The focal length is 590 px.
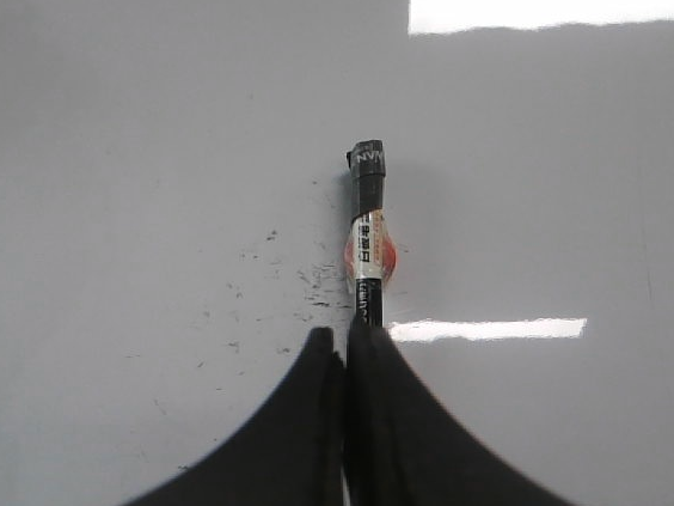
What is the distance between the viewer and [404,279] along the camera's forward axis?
34.6 centimetres

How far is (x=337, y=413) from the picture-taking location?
86mm

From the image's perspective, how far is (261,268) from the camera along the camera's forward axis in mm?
350

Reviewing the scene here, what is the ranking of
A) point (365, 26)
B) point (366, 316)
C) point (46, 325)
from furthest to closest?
point (365, 26), point (46, 325), point (366, 316)

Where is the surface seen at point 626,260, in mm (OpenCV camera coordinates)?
(169, 4, 342)

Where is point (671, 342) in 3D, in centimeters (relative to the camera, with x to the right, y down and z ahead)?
(18.8, 5.0, 33.1)

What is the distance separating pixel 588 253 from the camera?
344 mm

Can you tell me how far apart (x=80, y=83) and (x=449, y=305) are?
0.882 ft

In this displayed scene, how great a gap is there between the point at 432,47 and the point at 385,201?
0.346 feet

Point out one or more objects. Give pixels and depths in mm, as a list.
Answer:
- black marker (371, 232): 326 mm
- whiteboard (111, 154): 367 mm

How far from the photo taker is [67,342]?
0.34 m

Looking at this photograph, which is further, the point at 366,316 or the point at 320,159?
the point at 320,159

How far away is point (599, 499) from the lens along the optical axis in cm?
31.5

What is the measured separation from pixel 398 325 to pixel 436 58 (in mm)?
170

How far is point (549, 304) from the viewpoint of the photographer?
339 mm

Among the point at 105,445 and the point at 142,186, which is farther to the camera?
the point at 142,186

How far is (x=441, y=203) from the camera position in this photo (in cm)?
35.3

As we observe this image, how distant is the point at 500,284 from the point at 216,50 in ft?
0.75
